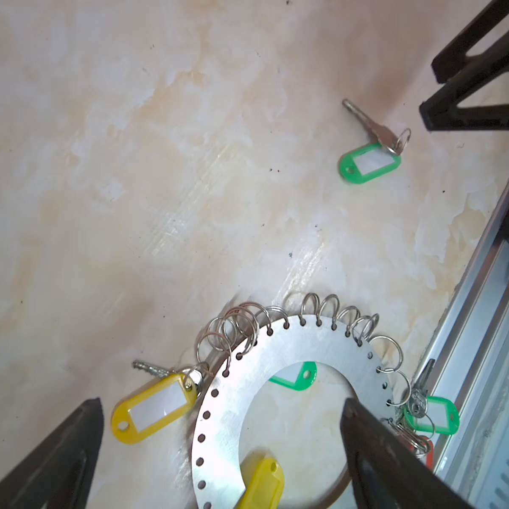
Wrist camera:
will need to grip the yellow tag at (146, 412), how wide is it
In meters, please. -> 0.022 meters, roughly.
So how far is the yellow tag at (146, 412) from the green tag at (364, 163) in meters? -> I'd say 0.208 meters.
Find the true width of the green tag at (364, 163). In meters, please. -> About 0.023 meters across.
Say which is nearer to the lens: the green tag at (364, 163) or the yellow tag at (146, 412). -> I'd say the yellow tag.
